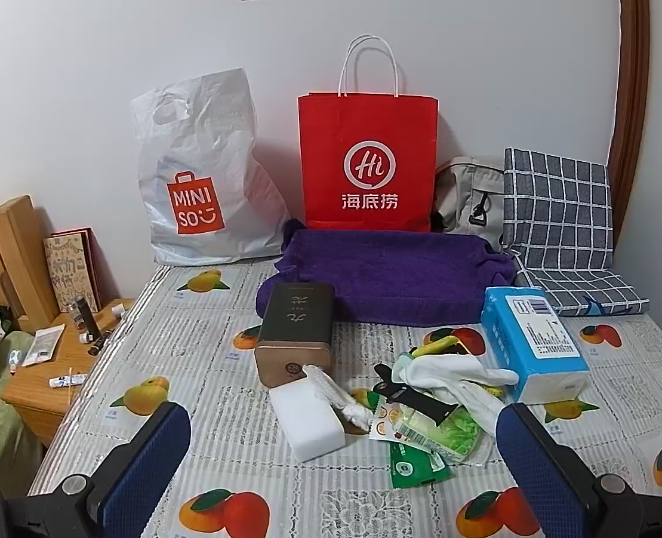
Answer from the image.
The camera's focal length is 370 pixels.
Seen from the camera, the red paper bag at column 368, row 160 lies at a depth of 58 centimeters.
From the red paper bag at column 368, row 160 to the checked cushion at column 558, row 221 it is 35 centimeters.
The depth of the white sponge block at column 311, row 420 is 31 centimeters.
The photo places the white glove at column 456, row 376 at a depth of 32 centimeters.
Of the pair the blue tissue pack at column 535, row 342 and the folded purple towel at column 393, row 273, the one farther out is the folded purple towel.
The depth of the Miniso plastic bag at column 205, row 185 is 51 centimeters.
